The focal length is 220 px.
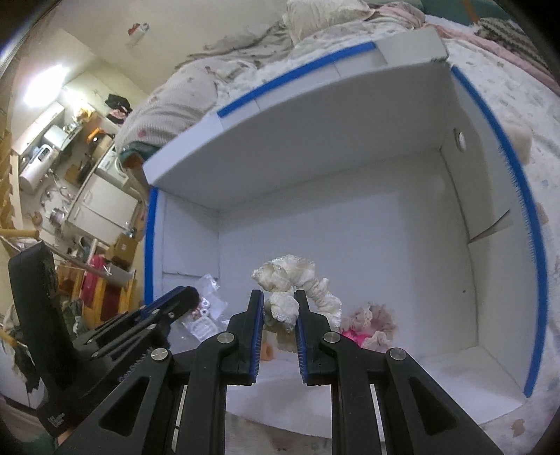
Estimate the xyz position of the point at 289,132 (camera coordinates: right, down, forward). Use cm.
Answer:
(1.0, -9.7, 17.3)

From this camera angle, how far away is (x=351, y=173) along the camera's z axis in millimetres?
228

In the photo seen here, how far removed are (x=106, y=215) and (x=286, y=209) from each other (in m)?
2.622

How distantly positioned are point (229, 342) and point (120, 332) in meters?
0.145

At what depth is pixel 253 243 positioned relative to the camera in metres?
0.284

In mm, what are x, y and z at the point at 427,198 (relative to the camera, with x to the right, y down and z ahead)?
(153, -45, 179)

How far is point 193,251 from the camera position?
10.80 inches

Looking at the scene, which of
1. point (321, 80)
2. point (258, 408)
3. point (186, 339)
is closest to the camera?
point (258, 408)

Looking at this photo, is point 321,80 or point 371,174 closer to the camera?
point 371,174

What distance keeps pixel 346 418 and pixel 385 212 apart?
203 mm

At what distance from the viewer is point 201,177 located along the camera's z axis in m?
0.231

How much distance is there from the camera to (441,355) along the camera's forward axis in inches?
5.61

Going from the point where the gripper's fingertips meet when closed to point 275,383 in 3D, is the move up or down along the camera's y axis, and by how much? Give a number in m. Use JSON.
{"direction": "down", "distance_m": 0.091}

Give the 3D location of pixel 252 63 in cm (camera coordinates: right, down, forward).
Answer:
(-12.9, -90.2, 79.8)

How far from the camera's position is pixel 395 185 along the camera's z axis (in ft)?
0.654

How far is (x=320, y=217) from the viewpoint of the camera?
240mm

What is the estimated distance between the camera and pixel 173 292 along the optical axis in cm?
17.4

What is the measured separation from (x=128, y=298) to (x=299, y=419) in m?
1.506

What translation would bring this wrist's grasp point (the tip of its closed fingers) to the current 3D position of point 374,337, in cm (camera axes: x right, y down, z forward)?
(8.0, 4.4, 2.7)

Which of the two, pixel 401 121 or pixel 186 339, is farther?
pixel 186 339

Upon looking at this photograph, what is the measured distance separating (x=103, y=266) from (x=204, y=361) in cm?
211.2

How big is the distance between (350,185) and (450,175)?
117 mm

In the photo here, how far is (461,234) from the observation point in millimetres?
155

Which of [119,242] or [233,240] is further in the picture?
[119,242]

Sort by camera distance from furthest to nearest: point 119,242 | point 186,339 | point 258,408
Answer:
1. point 119,242
2. point 186,339
3. point 258,408

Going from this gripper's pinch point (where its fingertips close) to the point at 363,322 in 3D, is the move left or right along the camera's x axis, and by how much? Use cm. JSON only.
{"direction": "right", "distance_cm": 7.4}

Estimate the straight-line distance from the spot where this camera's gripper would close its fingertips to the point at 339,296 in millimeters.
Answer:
106
